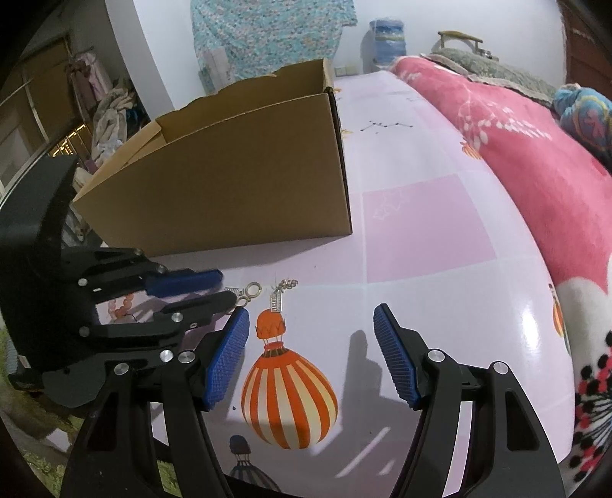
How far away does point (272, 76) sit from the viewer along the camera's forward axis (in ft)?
0.795

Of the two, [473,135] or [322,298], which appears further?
[473,135]

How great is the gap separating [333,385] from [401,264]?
0.089 metres

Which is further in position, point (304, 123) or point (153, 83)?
point (153, 83)

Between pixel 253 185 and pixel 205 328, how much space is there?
0.107 metres

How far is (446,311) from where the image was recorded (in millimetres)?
119

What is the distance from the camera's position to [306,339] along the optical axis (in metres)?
0.136

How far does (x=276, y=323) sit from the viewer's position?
14.7 cm

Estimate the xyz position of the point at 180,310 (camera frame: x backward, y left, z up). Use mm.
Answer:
(-122, 79, -35)

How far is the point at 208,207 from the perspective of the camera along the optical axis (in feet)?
0.516

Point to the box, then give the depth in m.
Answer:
(230, 184), 0.141 m

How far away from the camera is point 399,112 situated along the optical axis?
288mm

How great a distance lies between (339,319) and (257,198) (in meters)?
0.094

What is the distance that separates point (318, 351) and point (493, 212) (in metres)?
0.164

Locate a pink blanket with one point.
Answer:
(516, 134)

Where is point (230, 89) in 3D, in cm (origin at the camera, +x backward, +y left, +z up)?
(-25.4, 11.3, 22.4)

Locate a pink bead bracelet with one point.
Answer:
(122, 307)

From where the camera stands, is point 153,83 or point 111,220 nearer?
point 111,220

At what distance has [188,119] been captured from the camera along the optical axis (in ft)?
0.931

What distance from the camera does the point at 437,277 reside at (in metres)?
0.134
